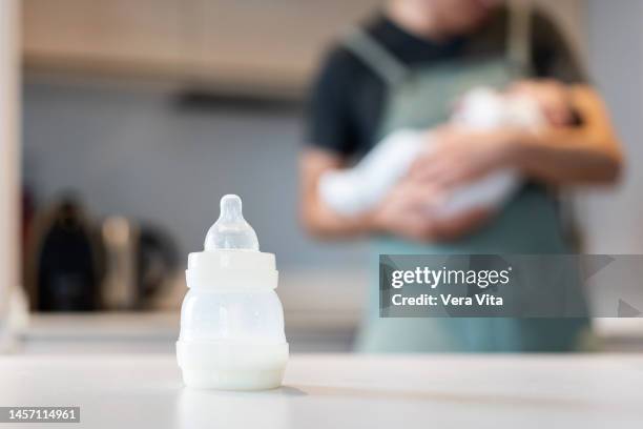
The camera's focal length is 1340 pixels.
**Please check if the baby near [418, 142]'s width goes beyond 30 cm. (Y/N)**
N

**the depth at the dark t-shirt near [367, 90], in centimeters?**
around 219.2 cm

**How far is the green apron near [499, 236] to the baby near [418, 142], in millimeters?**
around 192 mm

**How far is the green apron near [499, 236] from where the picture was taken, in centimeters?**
around 205.5 cm

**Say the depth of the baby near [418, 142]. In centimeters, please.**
around 202.4 cm

